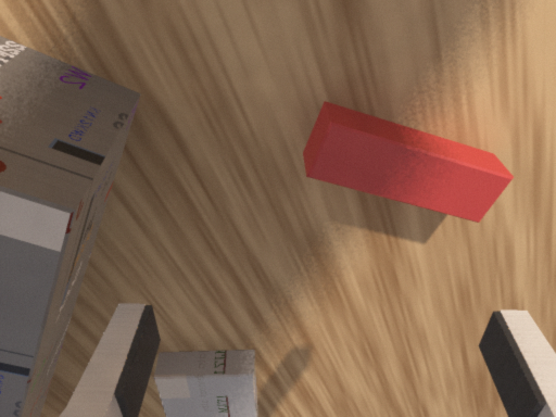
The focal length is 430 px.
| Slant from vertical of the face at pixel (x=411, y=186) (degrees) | 90 degrees |
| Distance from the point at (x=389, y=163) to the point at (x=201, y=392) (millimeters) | 162 millimeters |
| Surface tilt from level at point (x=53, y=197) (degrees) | 89 degrees |
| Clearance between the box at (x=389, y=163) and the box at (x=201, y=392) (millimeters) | 123 millimeters |
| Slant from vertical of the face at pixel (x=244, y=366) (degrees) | 0 degrees |
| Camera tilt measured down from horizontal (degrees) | 53 degrees |
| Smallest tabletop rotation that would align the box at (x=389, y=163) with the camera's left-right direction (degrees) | 18 degrees |
